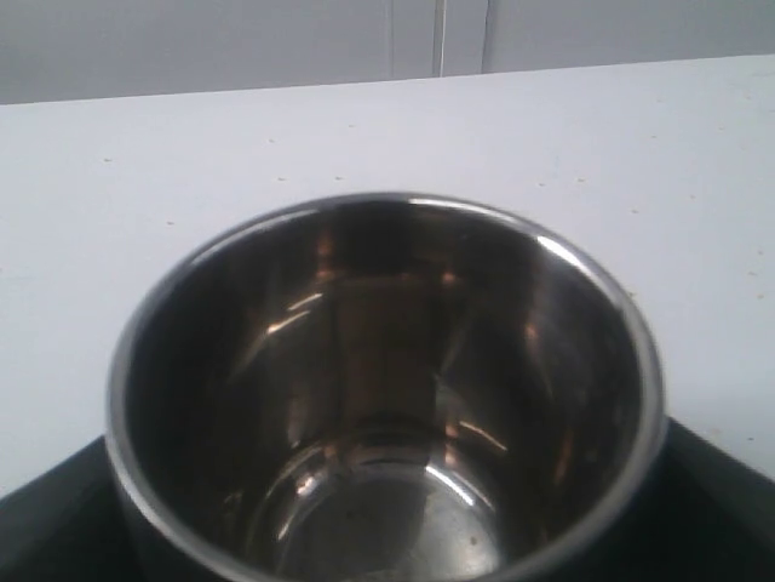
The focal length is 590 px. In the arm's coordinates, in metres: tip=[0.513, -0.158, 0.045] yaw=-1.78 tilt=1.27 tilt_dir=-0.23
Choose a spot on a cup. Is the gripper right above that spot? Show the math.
Cup: at (388, 400)
Going straight down, the gripper lands at: (388, 487)
Error right in the picture ≈ -0.001 m
Error up in the picture ≈ 0.009 m
Picture right, in the arm's axes = (cos(yaw), sin(yaw)) = (cos(-1.78), sin(-1.78)) = (-0.208, -0.978)
Picture up, in the arm's axes = (-sin(yaw), cos(yaw)) = (0.978, -0.208)
Move = error right × picture right + error up × picture up = -0.001 × (-0.208, -0.978) + 0.009 × (0.978, -0.208) = (0.009, -0.001) m
Goal = tip + move = (0.513, -0.158) + (0.009, -0.001) = (0.522, -0.159) m
Distance to move = √(0.009² + (-0.001)²) = 0.009 m
Lined up (within 0.02 m)? 0.009 < 0.02, so yes
